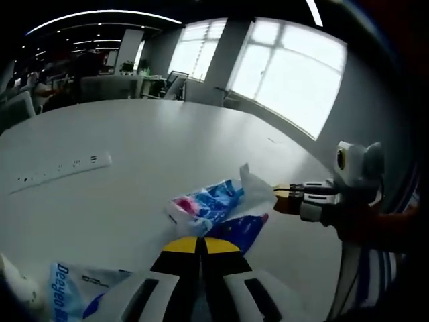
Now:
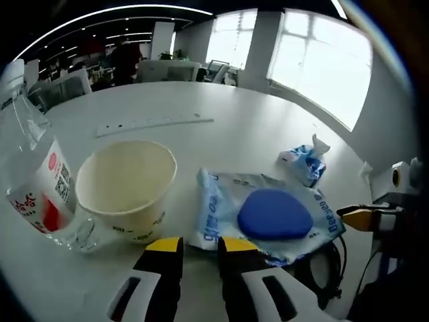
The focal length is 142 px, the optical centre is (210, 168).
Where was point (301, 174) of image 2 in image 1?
hidden
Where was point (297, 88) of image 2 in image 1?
[256, 98]
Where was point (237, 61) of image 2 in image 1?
[198, 72]
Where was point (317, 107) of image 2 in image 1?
[278, 117]
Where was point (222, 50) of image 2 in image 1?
[185, 61]
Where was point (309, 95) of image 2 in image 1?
[269, 105]
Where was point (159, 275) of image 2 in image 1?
on the gripper
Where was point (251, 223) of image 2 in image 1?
out of view
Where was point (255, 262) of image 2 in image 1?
on the gripper
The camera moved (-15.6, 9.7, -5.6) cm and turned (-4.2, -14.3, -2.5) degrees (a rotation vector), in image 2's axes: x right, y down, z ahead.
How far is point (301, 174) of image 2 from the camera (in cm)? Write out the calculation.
Same point in image 1: hidden, so can't triangulate
Estimated depth ≈ 21.6 cm
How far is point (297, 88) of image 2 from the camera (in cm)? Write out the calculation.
Same point in image 1: (256, 98)
Lens distortion: too large to triangulate
Estimated depth ≈ 181.6 cm
